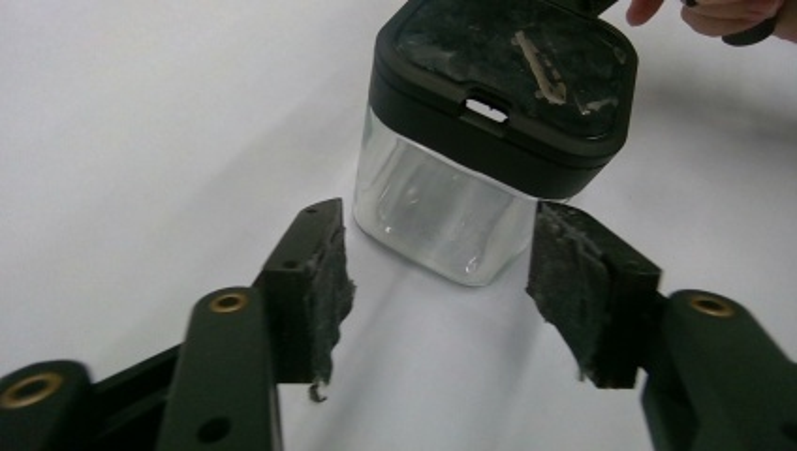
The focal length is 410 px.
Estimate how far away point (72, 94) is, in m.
0.19
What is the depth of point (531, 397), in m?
0.15
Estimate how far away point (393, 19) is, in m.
0.12
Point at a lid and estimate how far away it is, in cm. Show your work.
Location: (502, 77)
Edge pixels: (376, 44), (627, 128)
Span in pixels = sqrt((627 - 376)**2 + (128 - 44)**2) = 265 px
Physical span ~ 7.2 cm
Distance = focal length * physical span / span in pixels = 410 * 7.2 / 265 = 11.1 cm
